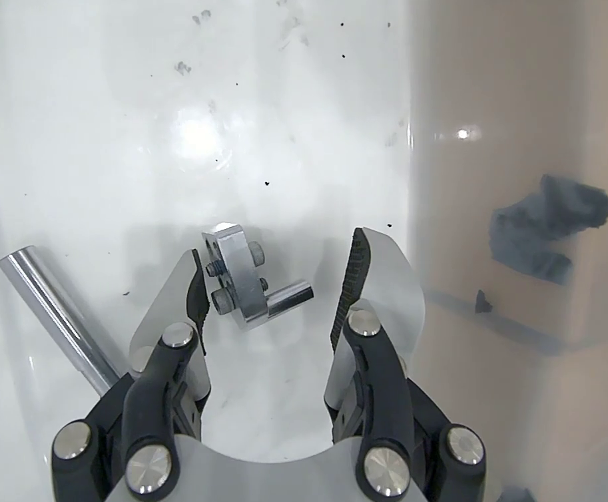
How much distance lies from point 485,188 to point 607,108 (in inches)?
1.60

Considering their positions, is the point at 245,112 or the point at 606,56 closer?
the point at 606,56

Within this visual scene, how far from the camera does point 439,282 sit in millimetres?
138

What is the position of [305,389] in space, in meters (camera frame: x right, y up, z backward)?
(-0.001, -0.065, -0.151)

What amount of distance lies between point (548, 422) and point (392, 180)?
100 mm

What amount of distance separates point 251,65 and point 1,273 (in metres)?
0.13

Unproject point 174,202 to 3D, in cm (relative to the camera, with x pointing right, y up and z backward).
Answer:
(-5.3, 1.9, -12.6)

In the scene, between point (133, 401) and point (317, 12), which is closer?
point (133, 401)

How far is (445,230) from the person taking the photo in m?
0.13

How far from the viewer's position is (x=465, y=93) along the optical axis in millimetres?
114

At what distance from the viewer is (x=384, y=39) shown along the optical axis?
13.2 cm

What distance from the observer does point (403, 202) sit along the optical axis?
145 mm

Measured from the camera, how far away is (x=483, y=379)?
0.383 ft

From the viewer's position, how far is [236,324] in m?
0.14

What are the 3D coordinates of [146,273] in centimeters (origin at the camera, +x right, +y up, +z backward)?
(-6.6, -1.0, -12.8)

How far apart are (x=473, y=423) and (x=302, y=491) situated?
0.316 feet

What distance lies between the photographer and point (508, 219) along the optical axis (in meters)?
0.10

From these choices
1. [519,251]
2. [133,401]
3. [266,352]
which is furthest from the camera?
[266,352]

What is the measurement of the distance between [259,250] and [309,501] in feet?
0.28

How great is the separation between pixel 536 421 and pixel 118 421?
0.12m

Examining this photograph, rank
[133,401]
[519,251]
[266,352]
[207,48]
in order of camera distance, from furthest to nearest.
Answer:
[266,352], [207,48], [519,251], [133,401]

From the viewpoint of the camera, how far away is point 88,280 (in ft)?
0.41
